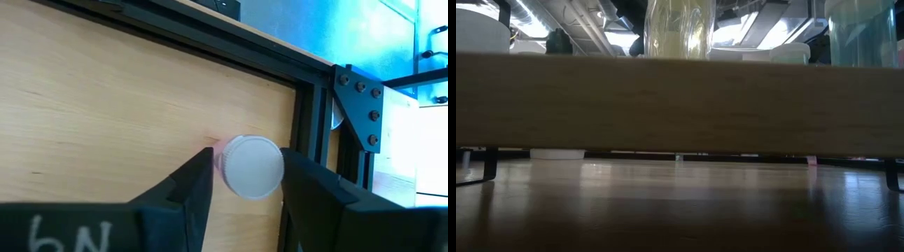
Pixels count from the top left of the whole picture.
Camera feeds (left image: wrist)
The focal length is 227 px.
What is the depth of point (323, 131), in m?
0.176
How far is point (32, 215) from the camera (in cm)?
3.4
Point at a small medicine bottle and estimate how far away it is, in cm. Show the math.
Position in the image: (251, 166)
Opposite edges: (248, 135), (248, 198)
Size in pixels = 198 - 135 = 63 px
Actual size: about 2.6 cm
Depth = focal length * actual size / size in pixels = 227 * 2.6 / 63 = 9.4 cm
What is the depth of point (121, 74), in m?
0.137
